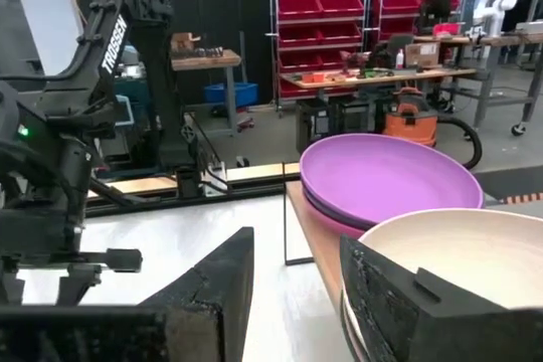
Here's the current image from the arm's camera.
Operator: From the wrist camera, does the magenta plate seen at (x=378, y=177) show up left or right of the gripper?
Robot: right
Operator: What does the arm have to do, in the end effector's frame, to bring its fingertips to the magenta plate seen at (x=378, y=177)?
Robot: Right: 0.134 m, down: 0.079 m, forward: 0.281 m
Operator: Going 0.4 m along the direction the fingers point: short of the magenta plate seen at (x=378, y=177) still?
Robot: No
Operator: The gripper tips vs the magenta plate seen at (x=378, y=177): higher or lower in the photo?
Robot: Lower
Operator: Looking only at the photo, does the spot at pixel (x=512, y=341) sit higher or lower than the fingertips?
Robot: Lower
